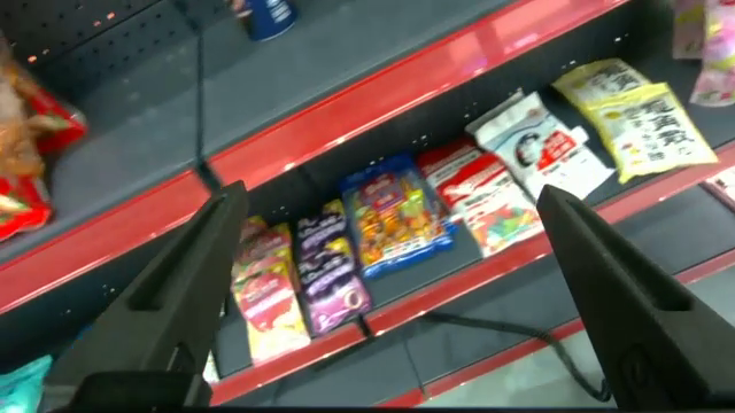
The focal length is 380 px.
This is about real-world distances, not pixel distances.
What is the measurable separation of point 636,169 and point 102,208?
2.358 feet

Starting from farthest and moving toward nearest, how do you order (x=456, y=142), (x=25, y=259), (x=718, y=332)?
1. (x=456, y=142)
2. (x=25, y=259)
3. (x=718, y=332)

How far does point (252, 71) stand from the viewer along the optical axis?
38.6 cm

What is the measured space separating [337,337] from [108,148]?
438 millimetres

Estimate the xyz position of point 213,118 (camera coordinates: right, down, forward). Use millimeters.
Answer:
(-144, -90, 355)

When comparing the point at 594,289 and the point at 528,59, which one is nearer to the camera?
the point at 594,289

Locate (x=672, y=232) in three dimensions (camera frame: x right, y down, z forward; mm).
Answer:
(749, 43, 912)

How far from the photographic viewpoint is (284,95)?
1.083 ft

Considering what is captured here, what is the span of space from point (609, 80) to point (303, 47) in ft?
2.067

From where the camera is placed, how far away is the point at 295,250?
2.490ft

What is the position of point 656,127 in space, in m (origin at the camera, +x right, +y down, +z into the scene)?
(0.483, -0.144, 0.620)

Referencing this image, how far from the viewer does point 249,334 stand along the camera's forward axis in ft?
2.252

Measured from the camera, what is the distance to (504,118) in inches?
27.10

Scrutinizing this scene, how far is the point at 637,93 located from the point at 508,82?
224 mm

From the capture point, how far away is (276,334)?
0.663m

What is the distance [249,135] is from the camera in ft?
1.047

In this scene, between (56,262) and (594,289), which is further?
(56,262)

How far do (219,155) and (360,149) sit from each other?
44.8cm

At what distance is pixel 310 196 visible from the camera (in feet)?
2.603

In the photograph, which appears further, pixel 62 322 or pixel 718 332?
pixel 62 322

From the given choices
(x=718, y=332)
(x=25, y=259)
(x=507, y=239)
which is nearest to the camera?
(x=718, y=332)

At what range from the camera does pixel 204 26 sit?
519 mm

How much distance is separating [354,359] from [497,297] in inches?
15.97
